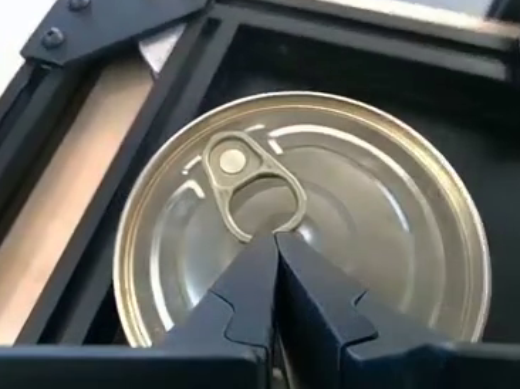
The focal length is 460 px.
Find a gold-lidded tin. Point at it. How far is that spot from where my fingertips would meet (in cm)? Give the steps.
Where the fingertips would meet: pixel (278, 256), depth ≈ 11.0 cm
Gold-lidded tin: pixel (390, 220), depth ≈ 11.6 cm
Forward = object depth - fingertip depth = 11.6 - 11.0 = 0.6 cm
Right of the fingertips ≈ 2.9 cm
Down from the fingertips ≈ -0.8 cm
Distance = √(forward² + right² + down²) = √(0.6² + 2.9² + (-0.8)²) = 3.1 cm
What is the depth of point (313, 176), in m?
0.121
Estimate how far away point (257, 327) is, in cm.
6.3
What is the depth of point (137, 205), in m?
0.119
